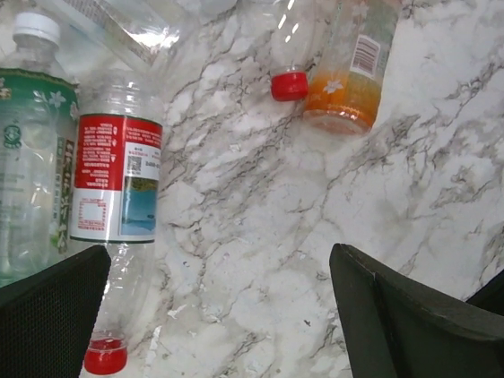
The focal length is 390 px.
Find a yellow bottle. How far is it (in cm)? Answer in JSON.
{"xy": [349, 75], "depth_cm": 32.4}
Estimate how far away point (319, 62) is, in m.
0.348
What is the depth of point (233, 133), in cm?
36.1
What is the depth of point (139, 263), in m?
0.330
